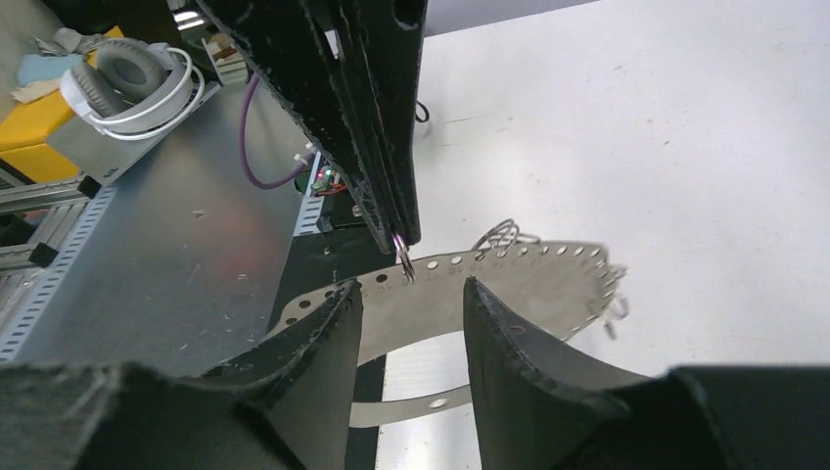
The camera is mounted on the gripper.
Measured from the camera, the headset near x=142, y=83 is 71.4 cm away.
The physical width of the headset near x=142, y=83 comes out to 18.6 cm.
